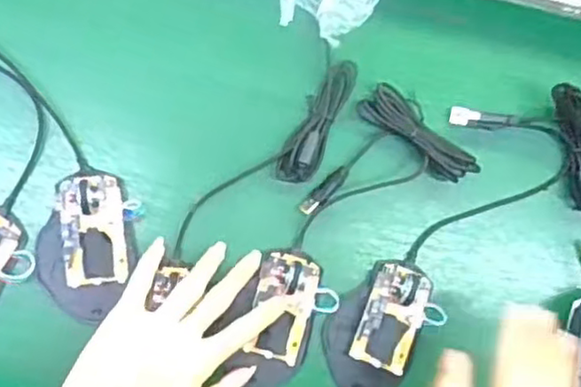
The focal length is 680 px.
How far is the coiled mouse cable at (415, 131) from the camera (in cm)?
54.1
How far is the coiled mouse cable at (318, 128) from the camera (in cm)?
53.1
